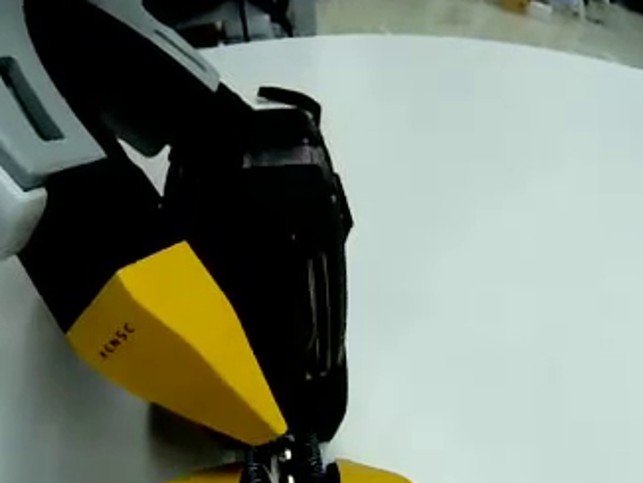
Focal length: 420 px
Operator: distance from camera to the spot at pixel (394, 165)? Answer in cm.
Robot: 23.8 cm
Operator: Please tell me the depth of the spot at pixel (636, 280) as seen from the camera. Answer in cm.
Robot: 18.1 cm
Operator: How far from the camera would you say the spot at pixel (400, 64) is? Answer in cm.
Robot: 35.6 cm
